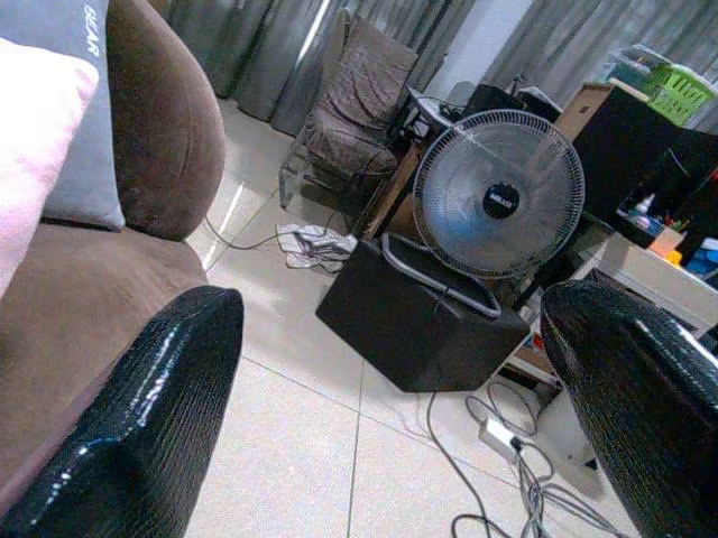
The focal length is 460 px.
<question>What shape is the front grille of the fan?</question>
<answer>Round</answer>
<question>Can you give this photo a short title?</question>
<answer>Cluttered living room with tangled cables</answer>
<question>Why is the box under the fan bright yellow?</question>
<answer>The box under the fan is actually black, not yellow.</answer>
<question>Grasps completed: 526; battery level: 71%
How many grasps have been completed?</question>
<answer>526 grasps have been completed.</answer>
<question>what is distance of the fan located at (498, 196) to the camera</question>
<answer>4.0 feet</answer>
